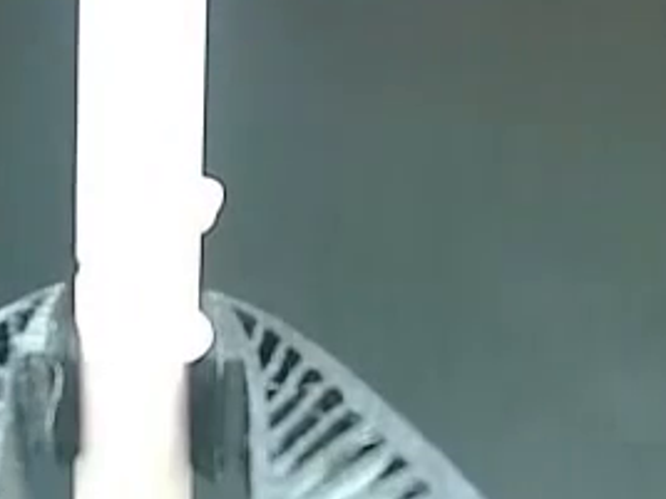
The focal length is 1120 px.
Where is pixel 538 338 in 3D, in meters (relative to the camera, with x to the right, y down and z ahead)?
(0.054, 0.023, 0.306)

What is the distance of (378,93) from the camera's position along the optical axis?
13.16 inches

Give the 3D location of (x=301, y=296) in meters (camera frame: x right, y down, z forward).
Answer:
(-0.008, 0.013, 0.303)

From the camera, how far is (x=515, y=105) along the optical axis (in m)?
0.337

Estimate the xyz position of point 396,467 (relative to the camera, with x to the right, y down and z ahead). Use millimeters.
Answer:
(6, 20, 109)

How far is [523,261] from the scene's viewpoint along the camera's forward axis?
315mm

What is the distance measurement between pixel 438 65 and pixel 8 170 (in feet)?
0.432

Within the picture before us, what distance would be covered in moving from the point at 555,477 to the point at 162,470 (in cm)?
17.4

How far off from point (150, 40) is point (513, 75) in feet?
0.742

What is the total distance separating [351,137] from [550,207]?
5.9 centimetres

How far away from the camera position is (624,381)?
0.995 feet

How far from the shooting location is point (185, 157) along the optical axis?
136mm

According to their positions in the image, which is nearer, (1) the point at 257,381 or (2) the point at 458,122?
(1) the point at 257,381

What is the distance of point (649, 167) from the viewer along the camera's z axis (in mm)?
332

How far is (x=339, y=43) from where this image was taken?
33.9cm

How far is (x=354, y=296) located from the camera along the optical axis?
1.002ft

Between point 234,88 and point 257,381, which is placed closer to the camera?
point 257,381

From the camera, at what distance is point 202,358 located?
0.133 m

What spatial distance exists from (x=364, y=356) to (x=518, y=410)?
0.134 ft

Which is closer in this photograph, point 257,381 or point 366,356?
point 257,381

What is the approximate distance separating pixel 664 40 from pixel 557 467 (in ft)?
0.462
